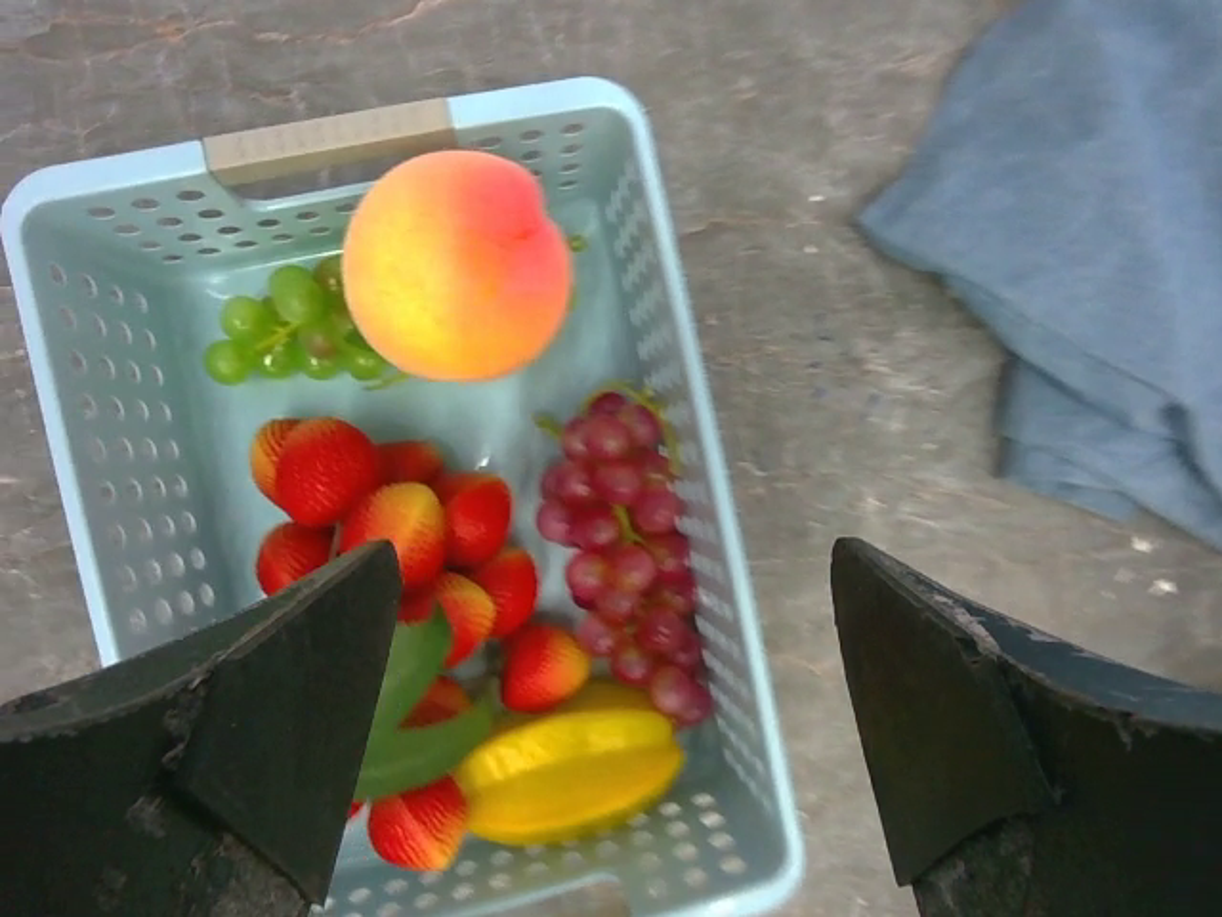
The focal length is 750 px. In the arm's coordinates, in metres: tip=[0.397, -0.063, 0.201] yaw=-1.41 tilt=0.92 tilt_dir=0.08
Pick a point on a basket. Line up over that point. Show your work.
Basket: at (128, 247)
Spot straight below the gripper: (575, 518)
Offset right in the picture ≈ -0.165 m
Offset up in the picture ≈ 0.102 m
Picture right, in the arm's axes = (cos(yaw), sin(yaw)) = (cos(-1.41), sin(-1.41)) = (0.160, -0.987)
Picture up, in the arm's axes = (-sin(yaw), cos(yaw)) = (0.987, 0.160)
Move = offset right × picture right + offset up × picture up = -0.165 × (0.160, -0.987) + 0.102 × (0.987, 0.160) = (0.074, 0.179) m
New position = tip + move = (0.397, -0.063) + (0.074, 0.179) = (0.471, 0.116) m
Distance to move = √(0.074² + 0.179²) = 0.194 m
Lined up already (within 0.02 m)? 0.194 ≥ 0.02, so no
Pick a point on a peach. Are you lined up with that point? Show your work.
Peach: at (455, 253)
Spot straight below the gripper: (575, 518)
Offset right in the picture ≈ -0.038 m
Offset up in the picture ≈ 0.081 m
Picture right, in the arm's axes = (cos(yaw), sin(yaw)) = (cos(-1.41), sin(-1.41)) = (0.160, -0.987)
Picture up, in the arm's axes = (-sin(yaw), cos(yaw)) = (0.987, 0.160)
Move = offset right × picture right + offset up × picture up = -0.038 × (0.160, -0.987) + 0.081 × (0.987, 0.160) = (0.074, 0.050) m
New position = tip + move = (0.397, -0.063) + (0.074, 0.050) = (0.471, -0.013) m
Distance to move = √(0.074² + 0.050²) = 0.089 m
Lined up (within 0.02 m)? 0.089 ≥ 0.02, so no
